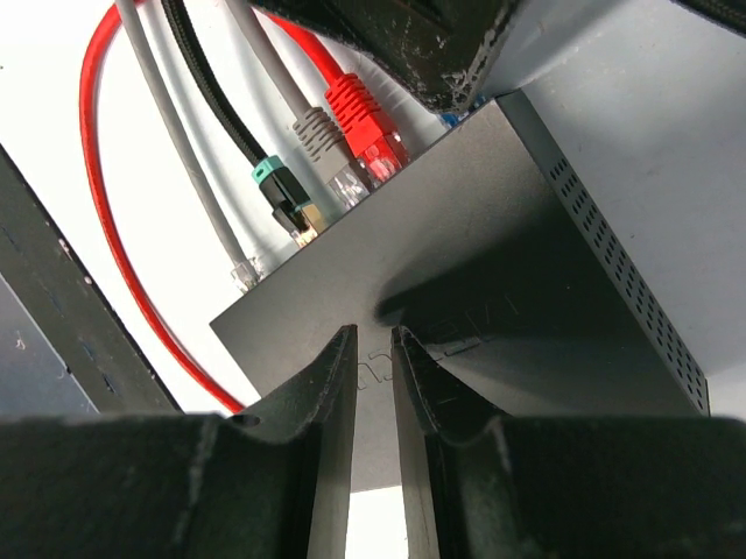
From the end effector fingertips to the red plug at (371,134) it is 6.3 centimeters.
